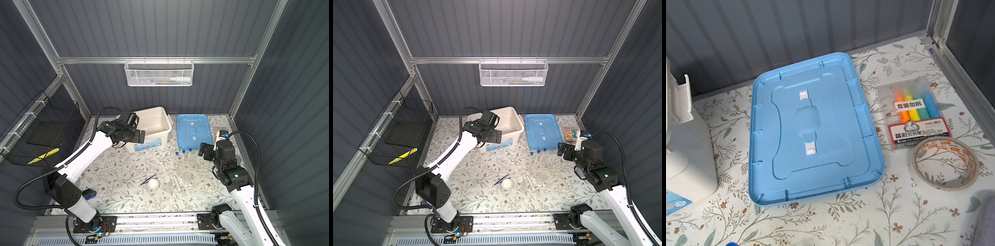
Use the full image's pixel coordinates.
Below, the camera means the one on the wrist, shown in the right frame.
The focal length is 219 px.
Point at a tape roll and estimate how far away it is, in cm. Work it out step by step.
Pixel: (944, 164)
Opposite edges: (940, 188), (951, 138)
Apparent size = √((951 − 940)² + (188 − 138)²) = 51 px
Physical size ≈ 7.8 cm
Distance = focal length × physical size / apparent size = 219 × 7.8 / 51 = 33.5 cm
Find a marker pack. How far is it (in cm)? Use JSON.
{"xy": [915, 111], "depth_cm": 39.4}
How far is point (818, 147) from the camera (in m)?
0.419
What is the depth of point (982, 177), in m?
0.329
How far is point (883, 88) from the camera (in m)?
0.457
